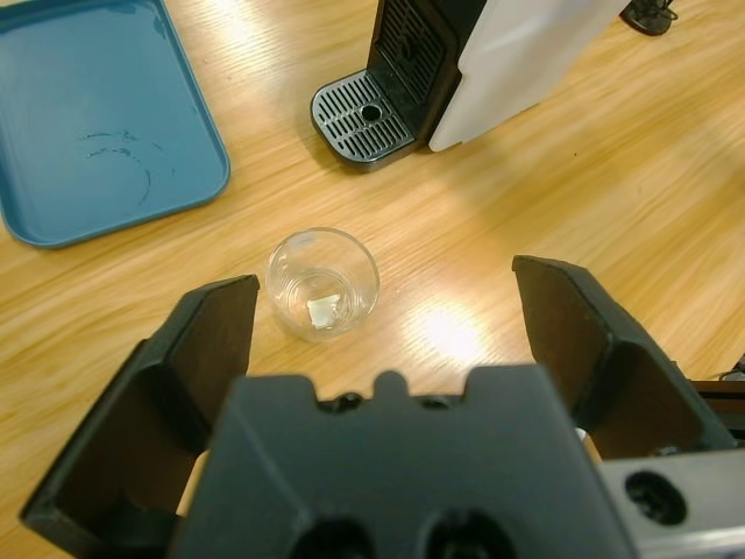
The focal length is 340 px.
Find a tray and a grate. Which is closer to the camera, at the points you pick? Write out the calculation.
Tray: pixel (112, 146), depth ≈ 28.5 cm
Grate: pixel (355, 117), depth ≈ 31.6 cm
Compare the depths: 28.5 < 31.6
Answer: tray
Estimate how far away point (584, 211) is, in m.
0.384
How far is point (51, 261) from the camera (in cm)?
26.0
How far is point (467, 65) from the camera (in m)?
0.242
